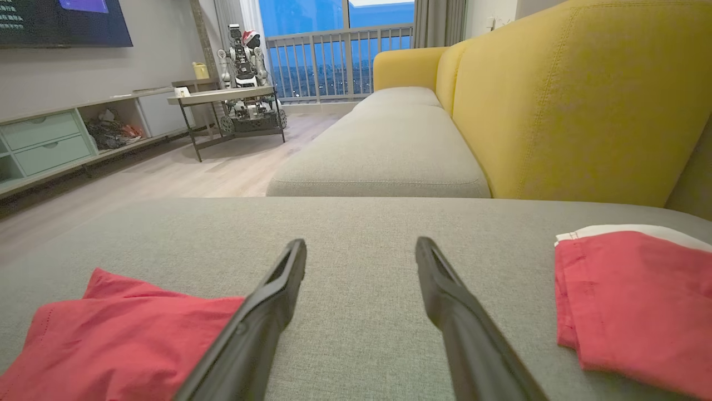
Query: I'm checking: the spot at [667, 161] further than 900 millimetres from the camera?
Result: No
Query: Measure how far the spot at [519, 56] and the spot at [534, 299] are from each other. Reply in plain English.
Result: As the crow flies, the spot at [519, 56] to the spot at [534, 299] is 518 millimetres.
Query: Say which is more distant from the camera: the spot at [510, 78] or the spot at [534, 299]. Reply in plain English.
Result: Of the spot at [510, 78] and the spot at [534, 299], the one farther from the camera is the spot at [510, 78].
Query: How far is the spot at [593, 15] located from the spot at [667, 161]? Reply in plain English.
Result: A string stretched from the spot at [593, 15] to the spot at [667, 161] would measure 278 millimetres.
